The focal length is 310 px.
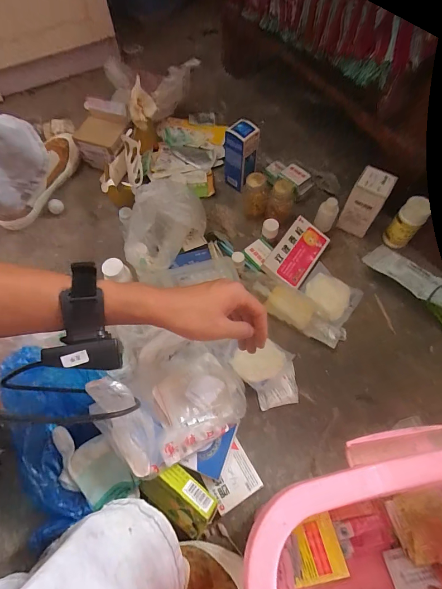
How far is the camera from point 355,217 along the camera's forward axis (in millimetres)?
609

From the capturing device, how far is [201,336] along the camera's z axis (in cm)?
32.6

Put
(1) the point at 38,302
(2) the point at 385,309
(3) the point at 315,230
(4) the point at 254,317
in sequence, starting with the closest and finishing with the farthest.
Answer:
(1) the point at 38,302 → (4) the point at 254,317 → (2) the point at 385,309 → (3) the point at 315,230

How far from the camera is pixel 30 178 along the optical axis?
552mm

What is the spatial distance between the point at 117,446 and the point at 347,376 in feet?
1.22

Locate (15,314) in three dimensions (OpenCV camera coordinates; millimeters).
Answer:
(-176, 17, 269)

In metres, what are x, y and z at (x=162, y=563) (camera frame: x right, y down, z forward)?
(-0.056, 0.259, 0.302)

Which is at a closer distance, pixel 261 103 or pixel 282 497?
pixel 282 497

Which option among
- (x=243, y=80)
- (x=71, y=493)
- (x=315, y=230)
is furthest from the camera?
(x=243, y=80)

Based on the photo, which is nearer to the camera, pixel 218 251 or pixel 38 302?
pixel 38 302

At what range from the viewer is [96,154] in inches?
28.05

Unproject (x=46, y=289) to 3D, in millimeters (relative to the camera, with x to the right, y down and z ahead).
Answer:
(-154, -5, 276)

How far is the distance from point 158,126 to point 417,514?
938 millimetres

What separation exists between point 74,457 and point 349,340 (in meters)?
0.47

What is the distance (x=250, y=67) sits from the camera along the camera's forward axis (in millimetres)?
820

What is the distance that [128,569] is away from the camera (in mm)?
279

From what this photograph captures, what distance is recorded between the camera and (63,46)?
35.48 inches

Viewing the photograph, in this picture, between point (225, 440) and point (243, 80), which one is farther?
point (243, 80)

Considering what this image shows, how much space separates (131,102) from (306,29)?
1.202 ft

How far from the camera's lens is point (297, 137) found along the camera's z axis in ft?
2.79

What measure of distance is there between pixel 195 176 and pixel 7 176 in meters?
0.36

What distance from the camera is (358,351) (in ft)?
1.81

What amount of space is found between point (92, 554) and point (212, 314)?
0.743ft
